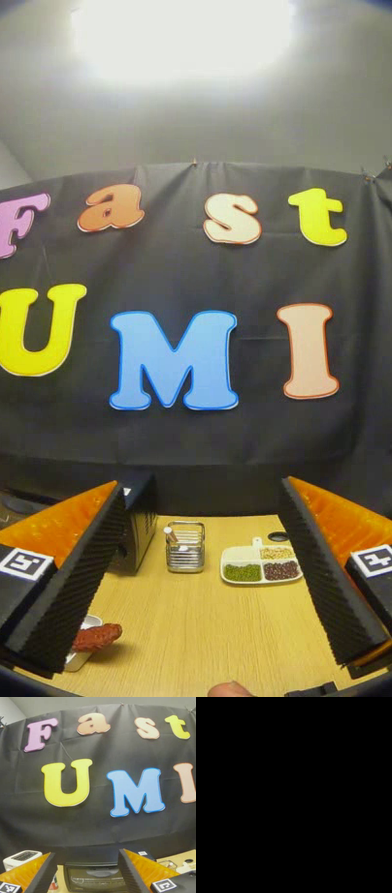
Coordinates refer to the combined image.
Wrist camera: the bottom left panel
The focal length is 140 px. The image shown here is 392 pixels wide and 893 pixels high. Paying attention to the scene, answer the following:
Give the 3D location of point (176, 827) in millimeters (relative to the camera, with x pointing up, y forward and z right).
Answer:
(-254, 803, 544)

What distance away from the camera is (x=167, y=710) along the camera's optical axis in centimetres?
101.4

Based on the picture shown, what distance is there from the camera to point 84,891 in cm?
44.3

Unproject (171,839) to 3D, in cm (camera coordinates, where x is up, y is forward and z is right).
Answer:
(-34.1, 79.2, 51.2)

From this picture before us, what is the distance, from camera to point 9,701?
1.57m

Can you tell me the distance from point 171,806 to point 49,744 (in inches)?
40.97

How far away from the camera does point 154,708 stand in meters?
1.02

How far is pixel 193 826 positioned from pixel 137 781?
1.894 feet

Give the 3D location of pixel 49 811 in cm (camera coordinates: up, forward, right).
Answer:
(-12.2, 84.1, -31.1)

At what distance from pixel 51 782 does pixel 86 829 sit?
1.377 feet

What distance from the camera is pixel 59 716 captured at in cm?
104.8

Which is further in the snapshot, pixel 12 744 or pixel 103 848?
pixel 12 744

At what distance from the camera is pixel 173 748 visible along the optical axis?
92.5 cm

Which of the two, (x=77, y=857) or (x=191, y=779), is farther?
(x=191, y=779)

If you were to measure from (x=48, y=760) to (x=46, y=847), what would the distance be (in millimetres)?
711

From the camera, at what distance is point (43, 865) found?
0.11 meters

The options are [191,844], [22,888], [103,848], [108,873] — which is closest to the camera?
[22,888]

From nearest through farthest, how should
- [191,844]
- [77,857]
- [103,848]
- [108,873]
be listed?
[108,873]
[77,857]
[103,848]
[191,844]

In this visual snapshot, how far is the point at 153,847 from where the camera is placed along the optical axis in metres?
0.79

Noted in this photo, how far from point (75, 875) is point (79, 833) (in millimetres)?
382

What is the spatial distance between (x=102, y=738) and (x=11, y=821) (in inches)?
37.85

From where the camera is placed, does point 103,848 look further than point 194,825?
No

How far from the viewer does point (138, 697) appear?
6.334ft
